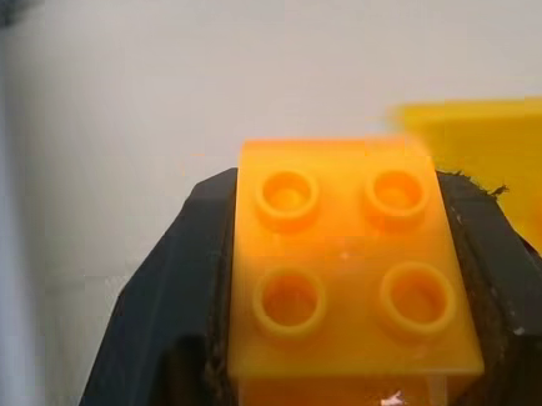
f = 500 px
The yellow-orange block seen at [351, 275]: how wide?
Roughly 1.2 inches

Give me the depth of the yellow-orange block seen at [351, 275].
Roughly 2.7 inches

